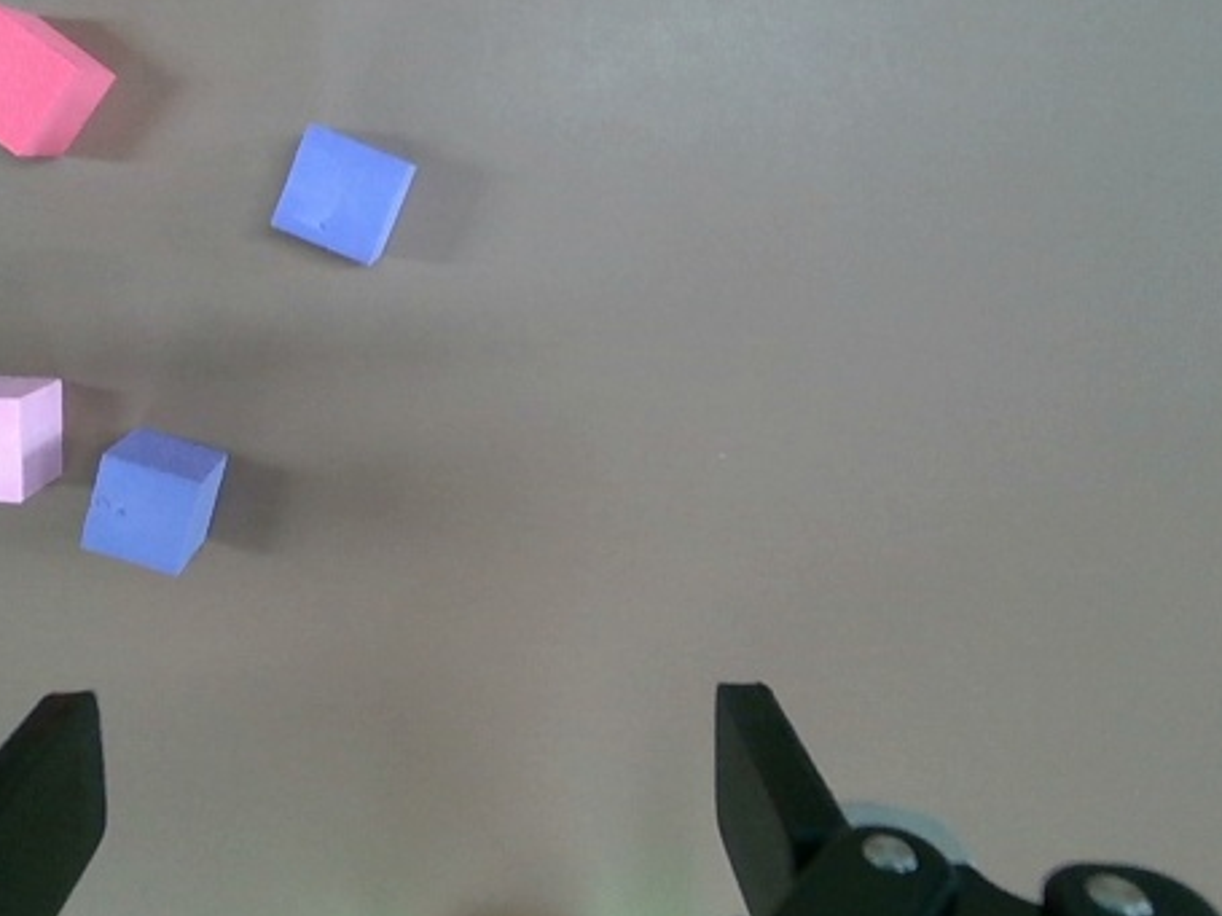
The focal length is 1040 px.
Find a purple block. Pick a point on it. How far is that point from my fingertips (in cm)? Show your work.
Where the fingertips would meet: at (410, 705), depth: about 16.4 cm
Purple block: at (159, 482), depth: about 59.8 cm
Ahead = object depth - fingertip depth = 59.8 - 16.4 = 43.4 cm
Right of the fingertips: about -17.3 cm
Down from the fingertips: about 3.0 cm
Straight-line distance = sqrt(ahead^2 + right^2 + down^2) = sqrt(43.4^2 + (-17.3)^2 + 3.0^2) = 46.8 cm
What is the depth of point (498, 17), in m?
0.608
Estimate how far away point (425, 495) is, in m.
0.657
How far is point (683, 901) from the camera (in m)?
0.696
